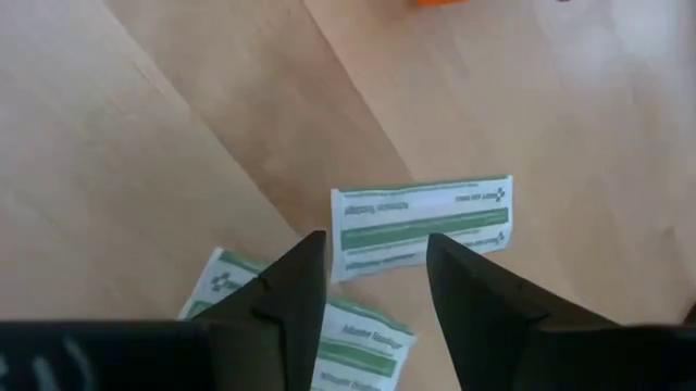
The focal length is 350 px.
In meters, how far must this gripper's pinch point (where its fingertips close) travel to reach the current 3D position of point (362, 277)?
0.03

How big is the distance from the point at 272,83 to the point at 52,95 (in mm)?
56

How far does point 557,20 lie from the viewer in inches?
6.34

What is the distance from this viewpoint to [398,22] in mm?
127

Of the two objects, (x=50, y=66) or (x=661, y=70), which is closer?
(x=50, y=66)

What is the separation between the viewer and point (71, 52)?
8.9 cm

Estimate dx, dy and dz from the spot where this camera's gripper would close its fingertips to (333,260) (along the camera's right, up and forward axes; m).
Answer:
(-0.016, -0.004, 0.016)

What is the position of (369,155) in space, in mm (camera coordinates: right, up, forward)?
(7, 15, 127)

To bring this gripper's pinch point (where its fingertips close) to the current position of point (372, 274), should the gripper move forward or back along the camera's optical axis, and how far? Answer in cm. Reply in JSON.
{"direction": "forward", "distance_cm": 2.3}

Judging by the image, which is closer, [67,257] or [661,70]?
[67,257]

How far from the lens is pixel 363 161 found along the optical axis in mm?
126

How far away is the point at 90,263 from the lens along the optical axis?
95 millimetres

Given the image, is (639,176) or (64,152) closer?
(64,152)

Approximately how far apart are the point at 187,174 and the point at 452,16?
0.11 meters

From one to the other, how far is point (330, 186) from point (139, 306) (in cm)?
6.8

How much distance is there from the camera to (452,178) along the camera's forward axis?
0.476ft

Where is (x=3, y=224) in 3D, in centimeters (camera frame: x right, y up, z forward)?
(-8.6, -0.7, 8.7)

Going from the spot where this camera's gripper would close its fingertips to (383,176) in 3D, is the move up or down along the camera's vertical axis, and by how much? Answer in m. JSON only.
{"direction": "up", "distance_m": 0.026}

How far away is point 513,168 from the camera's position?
0.524ft

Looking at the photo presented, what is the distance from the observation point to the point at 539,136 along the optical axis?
165mm

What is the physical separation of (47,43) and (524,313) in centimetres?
12.3

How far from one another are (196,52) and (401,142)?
7.4 centimetres

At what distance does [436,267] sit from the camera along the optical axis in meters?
0.10

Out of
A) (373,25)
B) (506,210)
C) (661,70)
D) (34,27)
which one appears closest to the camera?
(34,27)

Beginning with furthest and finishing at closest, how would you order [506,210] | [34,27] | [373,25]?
[506,210] > [373,25] > [34,27]

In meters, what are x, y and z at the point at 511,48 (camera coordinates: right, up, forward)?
(0.070, 0.064, 0.151)

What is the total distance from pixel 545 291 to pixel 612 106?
6.63 inches
